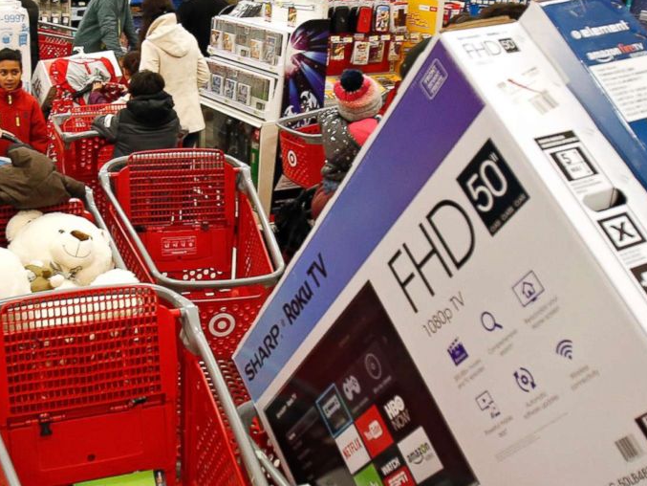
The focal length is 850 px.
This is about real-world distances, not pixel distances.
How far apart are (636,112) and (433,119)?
0.29 m

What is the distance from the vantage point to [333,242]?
154 cm

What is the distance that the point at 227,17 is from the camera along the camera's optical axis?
19.2 feet

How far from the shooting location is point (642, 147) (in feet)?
3.93

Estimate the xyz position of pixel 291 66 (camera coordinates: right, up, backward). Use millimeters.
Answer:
(-203, 1094, -5230)

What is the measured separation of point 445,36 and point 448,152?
173 mm

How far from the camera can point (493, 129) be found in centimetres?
118

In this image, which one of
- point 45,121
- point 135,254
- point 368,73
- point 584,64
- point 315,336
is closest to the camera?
point 584,64

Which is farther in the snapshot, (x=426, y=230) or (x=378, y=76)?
(x=378, y=76)

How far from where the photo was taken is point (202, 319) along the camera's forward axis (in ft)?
10.1

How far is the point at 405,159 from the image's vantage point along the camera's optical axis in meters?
1.35

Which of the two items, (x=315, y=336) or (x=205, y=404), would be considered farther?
(x=205, y=404)

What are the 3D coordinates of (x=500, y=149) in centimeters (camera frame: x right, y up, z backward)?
(24, 13, -118)

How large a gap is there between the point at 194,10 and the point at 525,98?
6848 millimetres

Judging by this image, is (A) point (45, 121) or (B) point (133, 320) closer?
(B) point (133, 320)

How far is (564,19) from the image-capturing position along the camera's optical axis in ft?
4.21

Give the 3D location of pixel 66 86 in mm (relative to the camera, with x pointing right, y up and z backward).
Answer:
(-1715, 1042, -5597)

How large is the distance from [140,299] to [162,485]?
1.71ft

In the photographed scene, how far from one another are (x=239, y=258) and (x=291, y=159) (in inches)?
50.3

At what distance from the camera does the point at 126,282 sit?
2797 mm

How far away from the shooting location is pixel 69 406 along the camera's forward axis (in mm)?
2294

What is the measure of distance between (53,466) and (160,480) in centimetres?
29

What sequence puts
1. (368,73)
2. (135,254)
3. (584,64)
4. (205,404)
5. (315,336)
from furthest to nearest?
(368,73) → (135,254) → (205,404) → (315,336) → (584,64)
